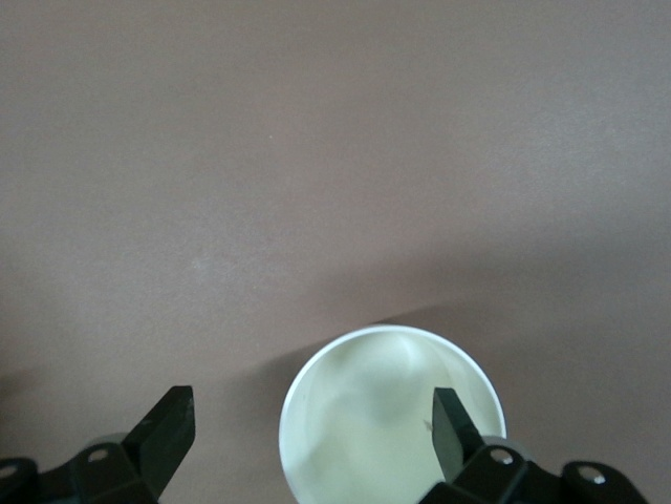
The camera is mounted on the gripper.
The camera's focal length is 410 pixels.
* **L/R of the cup at x=392, y=420 w.r.t. gripper:** right
* **the cup at x=392, y=420 forward separation from the jaw tips along the tool axis:** 45 millimeters
* **Gripper-view vertical move to the cup at x=392, y=420:** down
